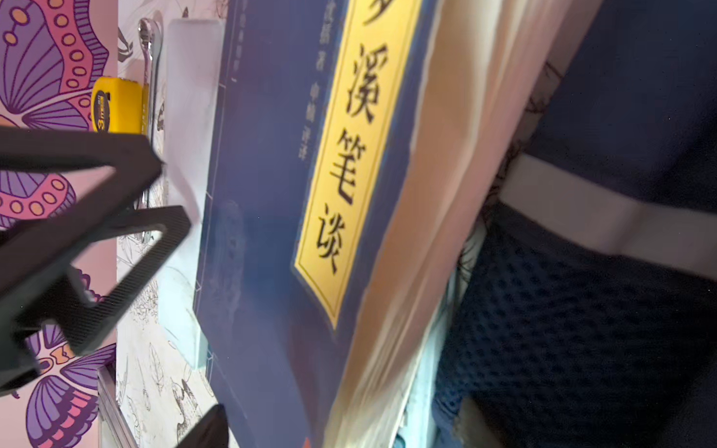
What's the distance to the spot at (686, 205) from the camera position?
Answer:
~59 millimeters
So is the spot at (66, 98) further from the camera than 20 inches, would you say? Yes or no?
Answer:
No
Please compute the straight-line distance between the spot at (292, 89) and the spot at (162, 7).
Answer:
~221 millimeters
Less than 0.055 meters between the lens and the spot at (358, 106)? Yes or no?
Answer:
No
